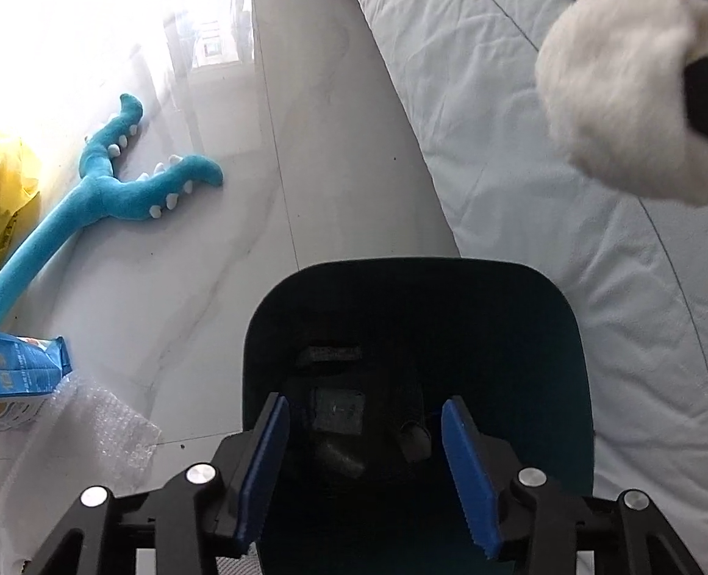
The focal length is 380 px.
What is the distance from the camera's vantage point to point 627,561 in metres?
0.043

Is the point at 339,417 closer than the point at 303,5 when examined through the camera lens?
Yes

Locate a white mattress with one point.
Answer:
[580,177]

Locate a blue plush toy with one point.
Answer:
(85, 209)

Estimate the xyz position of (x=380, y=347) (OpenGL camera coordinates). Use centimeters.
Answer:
(3.1, -7.0, -43.9)

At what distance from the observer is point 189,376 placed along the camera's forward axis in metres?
0.433

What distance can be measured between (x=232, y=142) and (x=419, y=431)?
0.511 metres

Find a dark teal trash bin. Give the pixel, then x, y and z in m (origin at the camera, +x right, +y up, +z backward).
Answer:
[538, 331], at (0.136, -0.031, -0.252)

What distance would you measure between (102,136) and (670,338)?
2.373ft

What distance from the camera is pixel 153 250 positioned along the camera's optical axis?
0.475 m

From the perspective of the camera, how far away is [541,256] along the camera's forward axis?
242mm

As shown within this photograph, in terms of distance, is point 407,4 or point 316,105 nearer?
point 407,4

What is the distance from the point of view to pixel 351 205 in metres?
0.550

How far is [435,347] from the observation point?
15.54 inches

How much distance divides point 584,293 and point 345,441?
1.052ft

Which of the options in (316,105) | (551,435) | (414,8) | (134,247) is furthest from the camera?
(316,105)

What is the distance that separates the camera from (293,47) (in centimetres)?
65.3

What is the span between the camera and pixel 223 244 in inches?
19.55

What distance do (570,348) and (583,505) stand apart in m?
0.191

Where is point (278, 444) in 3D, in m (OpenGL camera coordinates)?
(-0.022, -0.045, -0.101)
